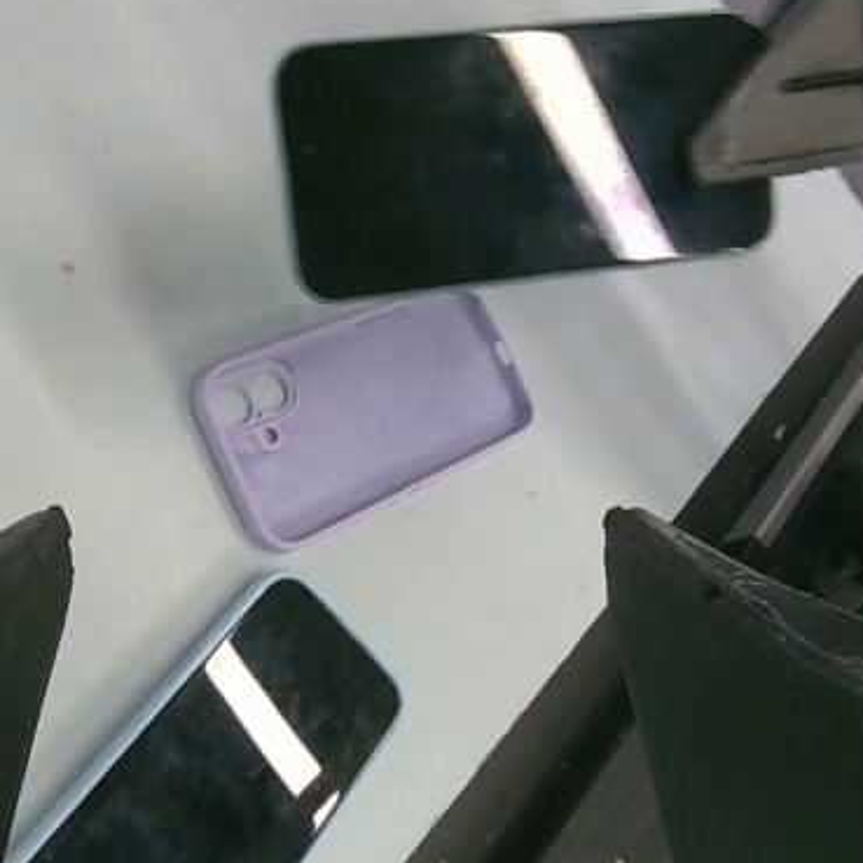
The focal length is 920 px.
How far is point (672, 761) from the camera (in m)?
0.119
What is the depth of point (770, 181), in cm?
26.6
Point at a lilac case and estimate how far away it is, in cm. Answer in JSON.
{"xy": [344, 415], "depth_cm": 36.9}
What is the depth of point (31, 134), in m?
0.341
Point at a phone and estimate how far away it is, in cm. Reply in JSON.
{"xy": [174, 847], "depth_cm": 28.0}
